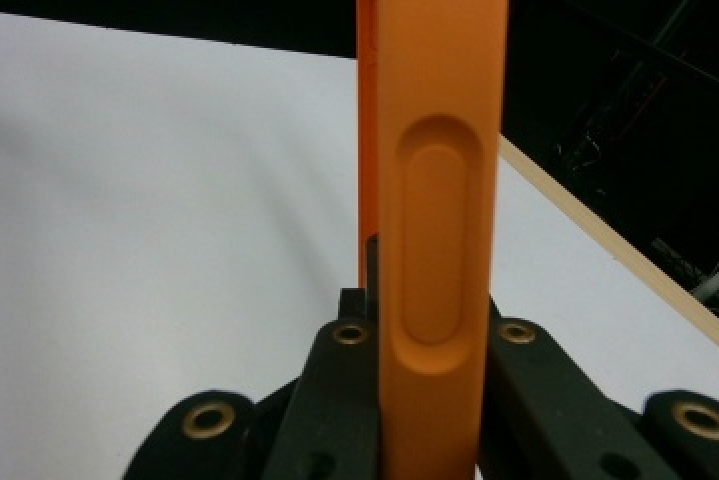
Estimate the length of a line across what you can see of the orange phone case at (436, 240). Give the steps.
Actual size ≈ 1.3 cm
Opposite edges: (380, 240), (490, 240)
Size in pixels = 490 − 380 = 110 px
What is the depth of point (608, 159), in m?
1.905
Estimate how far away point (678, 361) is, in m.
0.326
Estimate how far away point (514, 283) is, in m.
0.334
